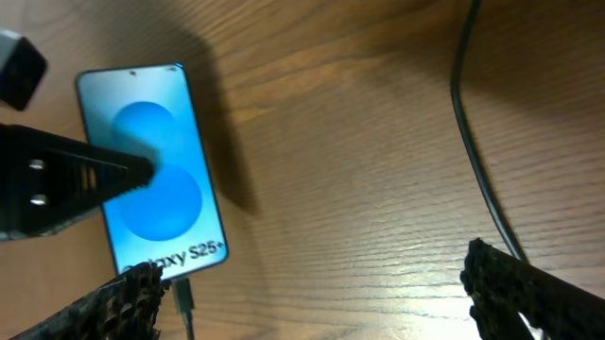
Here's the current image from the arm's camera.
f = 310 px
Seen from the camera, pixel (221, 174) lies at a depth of 27.8 centimetres.
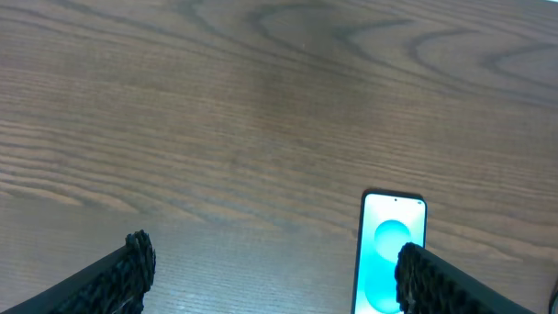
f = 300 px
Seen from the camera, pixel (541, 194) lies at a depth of 37.1 centimetres.
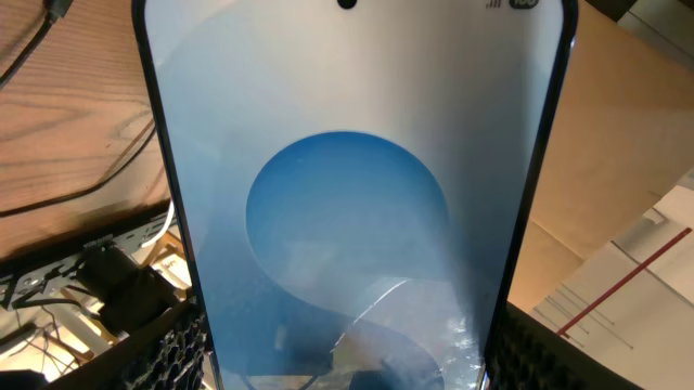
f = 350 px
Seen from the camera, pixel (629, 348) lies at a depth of 238.3 centimetres.
